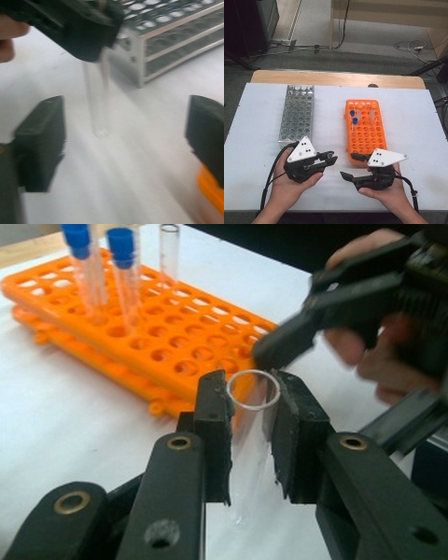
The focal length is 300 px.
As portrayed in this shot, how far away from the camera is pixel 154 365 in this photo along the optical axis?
0.222m

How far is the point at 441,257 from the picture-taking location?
0.144 m

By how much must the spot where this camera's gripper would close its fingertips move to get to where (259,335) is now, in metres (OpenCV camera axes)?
(0.024, -0.053, 0.160)

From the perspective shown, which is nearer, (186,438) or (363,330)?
(186,438)

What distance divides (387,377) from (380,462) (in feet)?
0.498

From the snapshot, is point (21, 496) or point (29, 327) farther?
point (29, 327)

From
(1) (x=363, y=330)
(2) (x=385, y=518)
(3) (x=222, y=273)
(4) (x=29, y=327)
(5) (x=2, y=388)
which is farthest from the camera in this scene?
(3) (x=222, y=273)

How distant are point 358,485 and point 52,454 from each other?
21.7 centimetres

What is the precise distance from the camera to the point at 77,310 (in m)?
0.258

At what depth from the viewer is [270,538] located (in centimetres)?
19.9

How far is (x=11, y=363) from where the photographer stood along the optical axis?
0.875ft

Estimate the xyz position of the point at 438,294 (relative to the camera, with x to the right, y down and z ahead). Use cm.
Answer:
(10.2, -4.6, 14.5)

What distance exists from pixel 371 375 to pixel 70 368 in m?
0.247

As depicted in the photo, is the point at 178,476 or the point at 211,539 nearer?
the point at 178,476

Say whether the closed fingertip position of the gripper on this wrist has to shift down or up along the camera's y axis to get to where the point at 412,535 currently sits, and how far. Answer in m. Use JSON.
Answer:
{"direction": "down", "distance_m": 0.020}

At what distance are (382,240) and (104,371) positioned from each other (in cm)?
22.3

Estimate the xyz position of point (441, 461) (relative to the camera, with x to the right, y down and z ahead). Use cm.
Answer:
(18.6, 5.9, 26.3)

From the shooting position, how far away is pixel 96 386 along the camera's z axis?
0.263 metres

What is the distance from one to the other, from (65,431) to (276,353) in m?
0.172

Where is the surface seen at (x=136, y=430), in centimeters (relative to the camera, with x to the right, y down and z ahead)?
(-6.9, 3.0, 23.9)

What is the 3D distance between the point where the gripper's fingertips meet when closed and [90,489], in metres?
0.064

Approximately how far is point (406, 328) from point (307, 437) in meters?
0.150

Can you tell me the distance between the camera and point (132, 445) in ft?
0.752

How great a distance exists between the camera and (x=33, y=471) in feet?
0.667

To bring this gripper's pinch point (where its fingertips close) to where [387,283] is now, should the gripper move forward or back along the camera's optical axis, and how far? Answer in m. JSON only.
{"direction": "forward", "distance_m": 0.043}

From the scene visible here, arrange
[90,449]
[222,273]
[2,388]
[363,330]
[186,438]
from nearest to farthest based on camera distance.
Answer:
[186,438], [363,330], [90,449], [2,388], [222,273]

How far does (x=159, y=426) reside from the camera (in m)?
0.245
